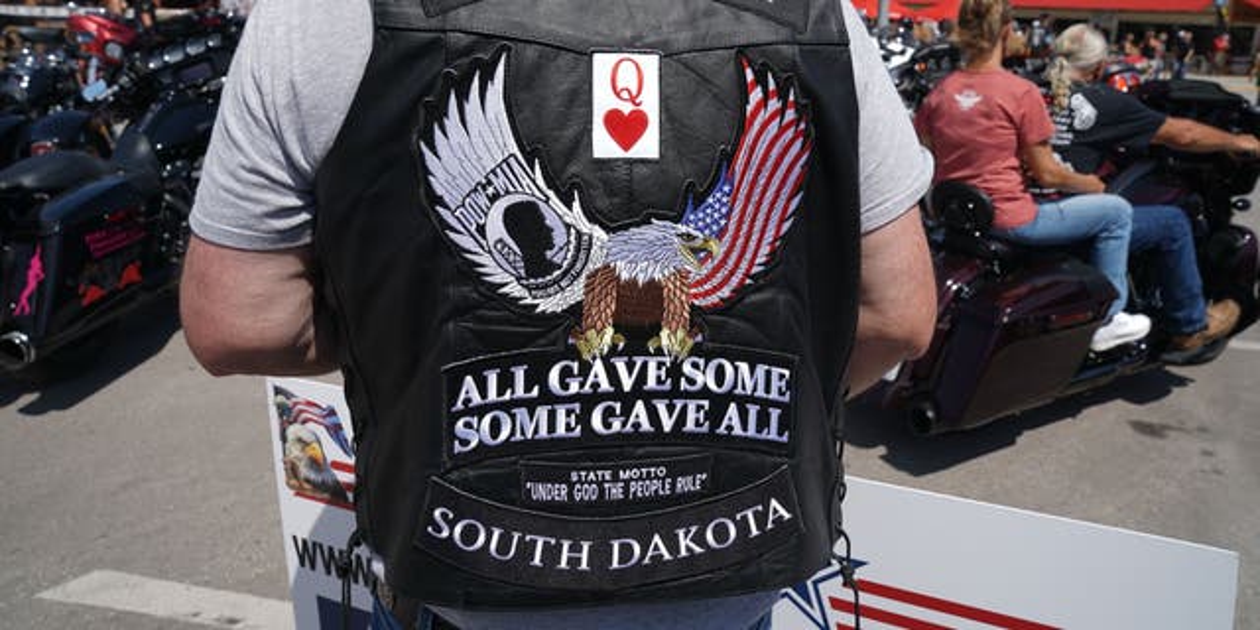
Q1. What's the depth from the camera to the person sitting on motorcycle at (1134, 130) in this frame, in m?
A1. The camera is 4.80 meters from the person sitting on motorcycle at (1134, 130).

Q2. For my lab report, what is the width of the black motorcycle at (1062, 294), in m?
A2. Somewhere near 0.88 meters.

